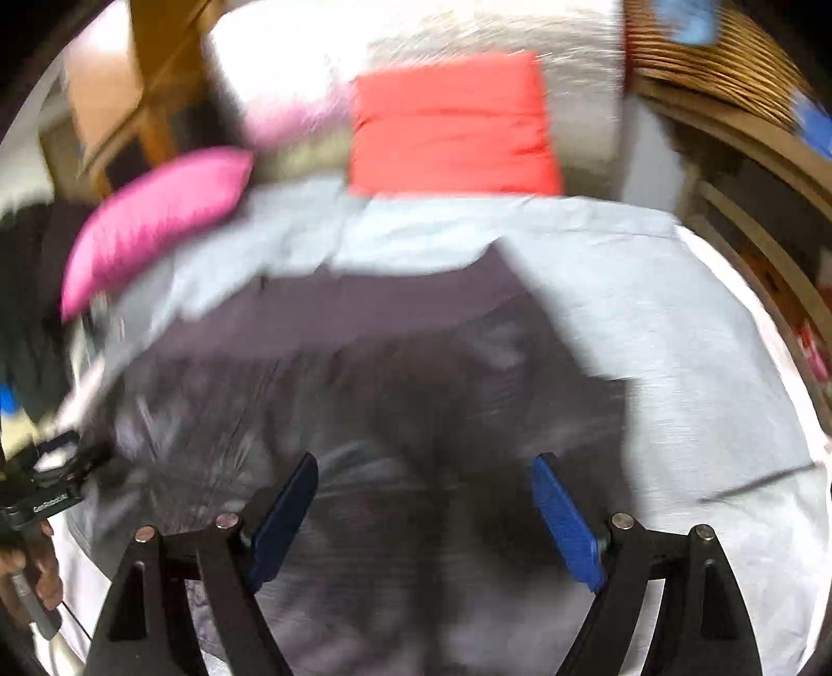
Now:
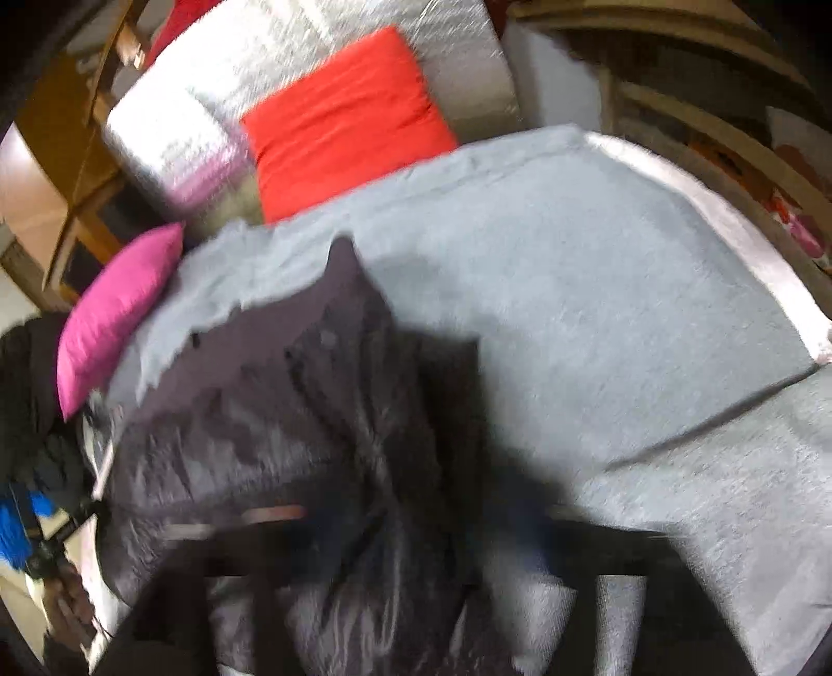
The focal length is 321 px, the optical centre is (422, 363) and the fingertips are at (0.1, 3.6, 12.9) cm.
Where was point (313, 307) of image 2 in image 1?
[465, 298]
